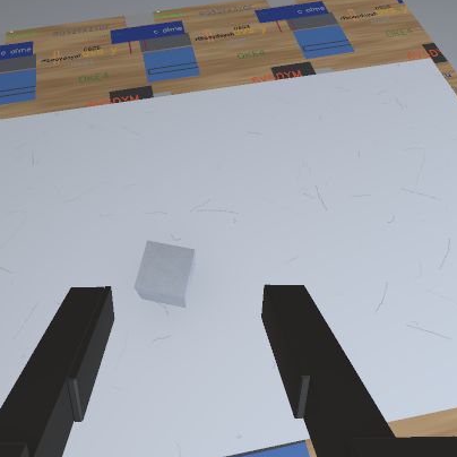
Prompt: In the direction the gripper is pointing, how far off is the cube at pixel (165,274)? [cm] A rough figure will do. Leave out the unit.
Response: 7

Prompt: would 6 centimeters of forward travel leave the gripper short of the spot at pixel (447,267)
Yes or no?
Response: yes

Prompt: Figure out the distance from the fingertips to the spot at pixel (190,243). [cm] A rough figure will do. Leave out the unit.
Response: 12

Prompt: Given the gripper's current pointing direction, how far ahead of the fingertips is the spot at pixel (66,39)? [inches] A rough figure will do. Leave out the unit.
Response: 11

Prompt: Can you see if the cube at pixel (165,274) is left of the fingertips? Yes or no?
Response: yes

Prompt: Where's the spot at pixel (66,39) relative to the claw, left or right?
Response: left

